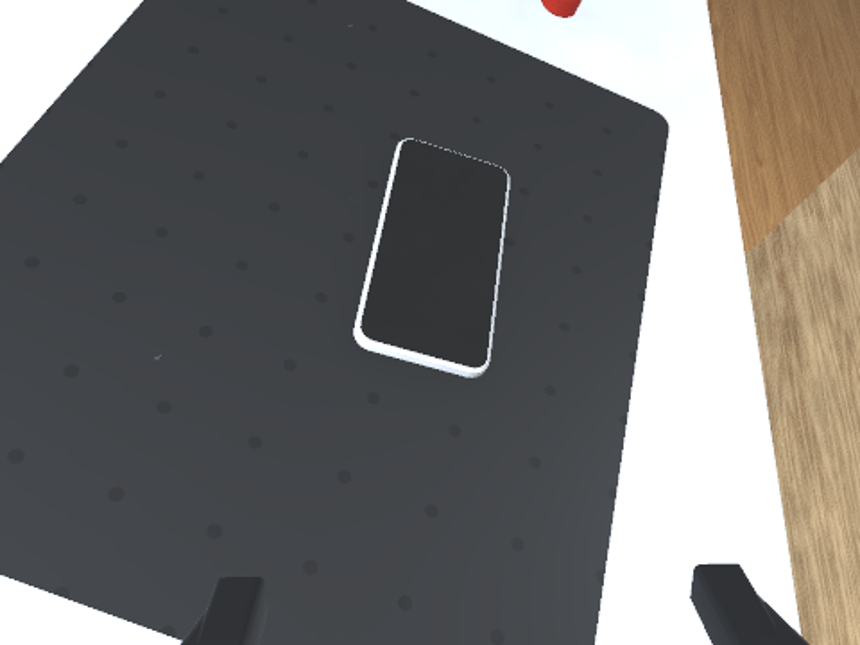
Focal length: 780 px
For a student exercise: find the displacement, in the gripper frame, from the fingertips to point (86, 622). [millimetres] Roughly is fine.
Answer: left by 135, then down by 100, then forward by 103
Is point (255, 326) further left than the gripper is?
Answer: Yes.
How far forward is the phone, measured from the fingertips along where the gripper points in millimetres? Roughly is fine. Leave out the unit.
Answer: 267
